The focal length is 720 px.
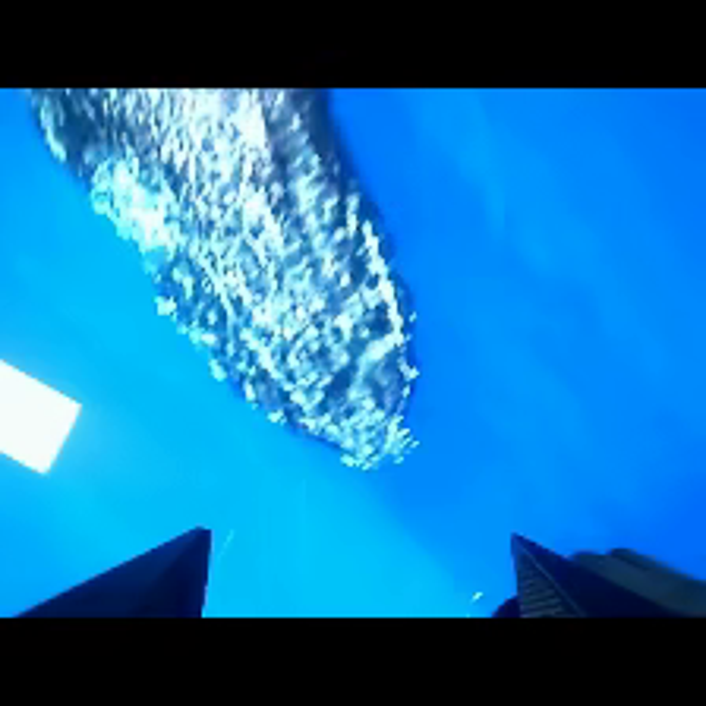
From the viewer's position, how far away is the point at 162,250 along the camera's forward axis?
0.436 meters

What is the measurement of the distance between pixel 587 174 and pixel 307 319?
0.659ft

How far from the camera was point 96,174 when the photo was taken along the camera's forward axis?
16.90 inches

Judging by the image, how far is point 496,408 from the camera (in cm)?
46.6

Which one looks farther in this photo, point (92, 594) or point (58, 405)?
point (58, 405)

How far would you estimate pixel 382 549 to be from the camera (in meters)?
0.470

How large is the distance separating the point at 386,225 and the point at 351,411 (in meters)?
0.118

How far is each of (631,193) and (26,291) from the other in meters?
0.380

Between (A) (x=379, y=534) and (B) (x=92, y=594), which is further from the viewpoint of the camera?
(A) (x=379, y=534)

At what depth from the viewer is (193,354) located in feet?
1.459

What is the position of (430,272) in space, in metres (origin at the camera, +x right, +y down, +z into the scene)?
(0.077, -0.075, 0.451)

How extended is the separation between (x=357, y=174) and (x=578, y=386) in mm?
195

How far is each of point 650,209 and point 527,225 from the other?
0.081m

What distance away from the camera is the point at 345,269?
44.7cm

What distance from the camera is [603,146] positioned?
0.459m

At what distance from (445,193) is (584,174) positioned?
91mm

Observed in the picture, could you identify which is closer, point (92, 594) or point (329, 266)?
point (92, 594)

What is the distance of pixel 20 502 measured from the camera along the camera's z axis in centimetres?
44.2

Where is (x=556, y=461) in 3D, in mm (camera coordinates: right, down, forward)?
(163, 45, 474)

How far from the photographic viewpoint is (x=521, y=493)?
0.475 m

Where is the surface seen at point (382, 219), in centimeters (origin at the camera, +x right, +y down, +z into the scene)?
(4.7, -10.8, 44.7)
